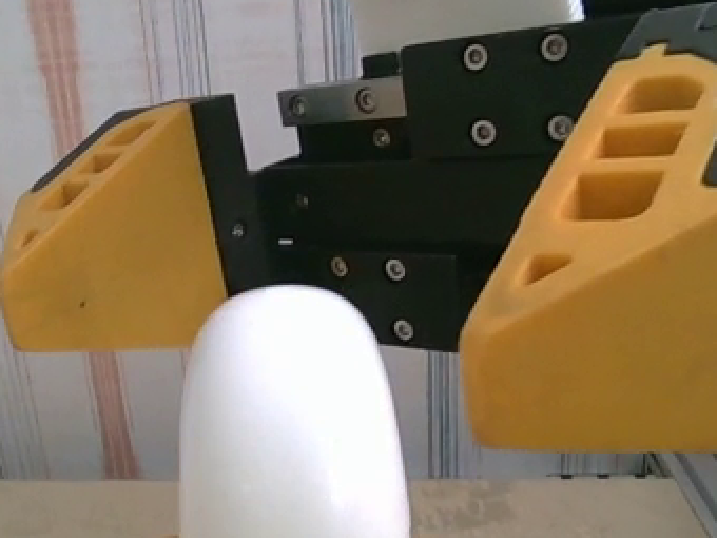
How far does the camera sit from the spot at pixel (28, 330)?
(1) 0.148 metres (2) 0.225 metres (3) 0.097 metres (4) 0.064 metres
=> 1
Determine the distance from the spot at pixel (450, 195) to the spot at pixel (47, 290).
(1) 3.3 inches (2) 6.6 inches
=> 1
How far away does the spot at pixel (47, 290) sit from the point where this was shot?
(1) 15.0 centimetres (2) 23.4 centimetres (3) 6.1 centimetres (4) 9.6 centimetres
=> 1
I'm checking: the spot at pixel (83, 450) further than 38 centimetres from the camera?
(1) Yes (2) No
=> 1
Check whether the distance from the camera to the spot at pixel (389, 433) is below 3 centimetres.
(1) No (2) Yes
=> 1
